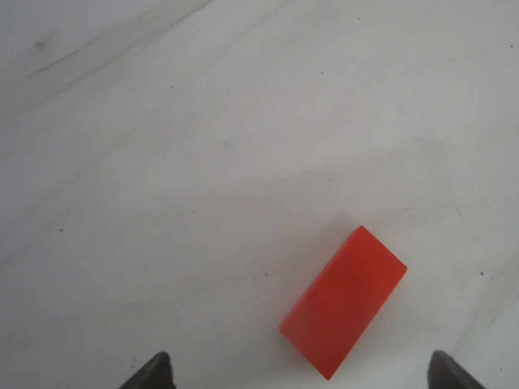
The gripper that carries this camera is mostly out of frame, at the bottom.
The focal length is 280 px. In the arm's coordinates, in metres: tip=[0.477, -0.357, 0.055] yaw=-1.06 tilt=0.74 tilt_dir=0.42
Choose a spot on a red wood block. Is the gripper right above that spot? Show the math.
Red wood block: at (341, 305)
Where the gripper would land: (293, 354)
Gap right in the image ≈ 0.022 m
Gap up in the image ≈ 0.020 m
Image right, in the arm's axes = (cos(yaw), sin(yaw)) = (cos(-1.06), sin(-1.06)) = (0.489, -0.872)
Image up, in the arm's axes = (-sin(yaw), cos(yaw)) = (0.872, 0.489)
Move = gap right × image right + gap up × image up = 0.022 × (0.489, -0.872) + 0.020 × (0.872, 0.489) = (0.028, -0.009) m
Target = tip + move = (0.477, -0.357) + (0.028, -0.009) = (0.505, -0.366) m
Distance to move = √(0.028² + (-0.009)²) = 0.029 m
Lined up (within 0.02 m)? 0.029 ≥ 0.02, so no
